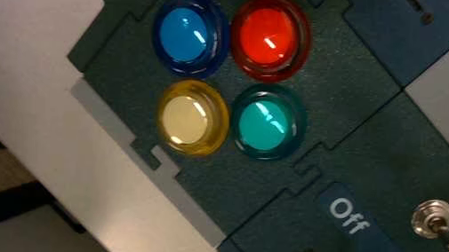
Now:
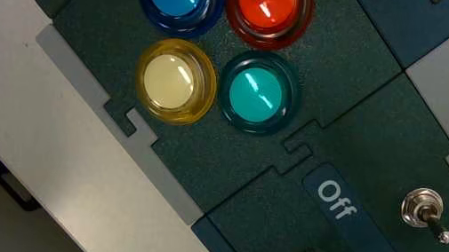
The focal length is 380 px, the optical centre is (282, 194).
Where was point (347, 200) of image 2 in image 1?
[359, 216]
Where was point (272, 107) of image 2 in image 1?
[280, 135]
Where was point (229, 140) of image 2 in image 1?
[244, 167]
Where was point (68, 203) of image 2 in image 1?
[112, 228]
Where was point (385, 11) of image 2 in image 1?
[379, 36]
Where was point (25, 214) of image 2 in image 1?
[77, 236]
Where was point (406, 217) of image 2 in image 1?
[418, 229]
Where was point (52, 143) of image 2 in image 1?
[94, 174]
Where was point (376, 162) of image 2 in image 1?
[384, 178]
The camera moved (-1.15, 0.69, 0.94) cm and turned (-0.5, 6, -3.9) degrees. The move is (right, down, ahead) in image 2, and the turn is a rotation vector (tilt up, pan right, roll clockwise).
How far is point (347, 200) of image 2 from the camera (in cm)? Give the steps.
Same point in image 1: (359, 216)
Lens distortion: small
Corrected for the turn = (359, 216) rotated by (0.5, -6, 3.9) degrees = (317, 216)
Disparity in x = 317 − 347 = -30 px
Pixels from centre = 317 − 282 = 35 px
Depth = (focal length × move right − pixels from centre × move ahead) ÷ disparity = (380 × (-1.15) − 35 × 0.94) ÷ (-30) = (-437 − 32.9) ÷ (-30) = -469.9 ÷ (-30) = 15.7 cm
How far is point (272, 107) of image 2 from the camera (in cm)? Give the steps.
Same point in image 1: (280, 135)
Lens distortion: small
Corrected for the turn = (280, 135) rotated by (0.5, -6, 3.9) degrees = (244, 130)
Disparity in x = 244 − 272 = -28 px
Pixels from centre = 244 − 282 = -38 px
Depth = (focal length × move right − pixels from centre × move ahead) ÷ disparity = (380 × (-1.15) − (-38) × 0.94) ÷ (-28) = (-437 − (-35.72)) ÷ (-28) = -401.28 ÷ (-28) = 14.3 cm
